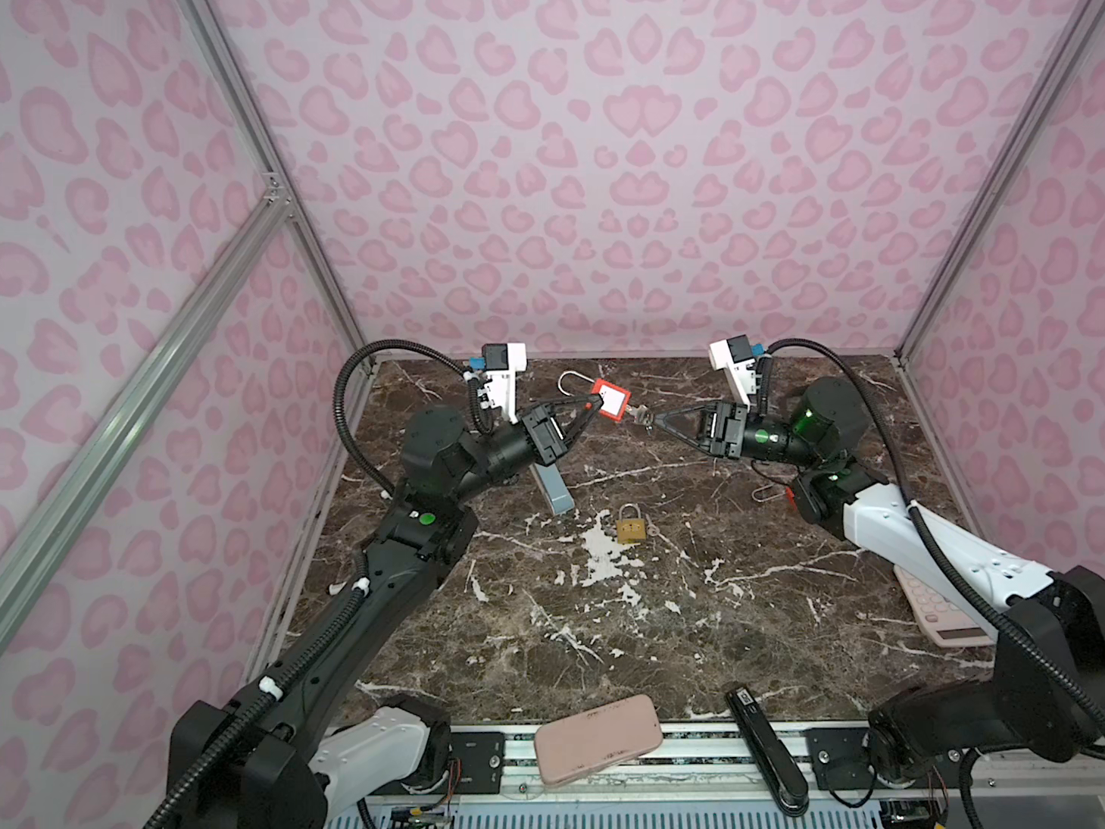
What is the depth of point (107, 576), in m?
0.648
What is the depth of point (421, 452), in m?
0.530
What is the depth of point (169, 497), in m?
0.741
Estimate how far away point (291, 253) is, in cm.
100.6
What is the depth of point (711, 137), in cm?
91.8
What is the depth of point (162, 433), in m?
0.731
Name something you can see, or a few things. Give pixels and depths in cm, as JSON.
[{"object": "brass padlock", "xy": [628, 530], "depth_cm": 95.2}, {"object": "black handheld device", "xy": [781, 770], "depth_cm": 70.2}, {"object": "pink smartphone", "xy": [584, 743], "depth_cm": 74.9}, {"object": "diagonal aluminium frame bar", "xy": [32, 536], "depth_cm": 53.5}]
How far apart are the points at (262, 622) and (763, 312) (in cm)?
107.6
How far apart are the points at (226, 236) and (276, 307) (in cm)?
14.8
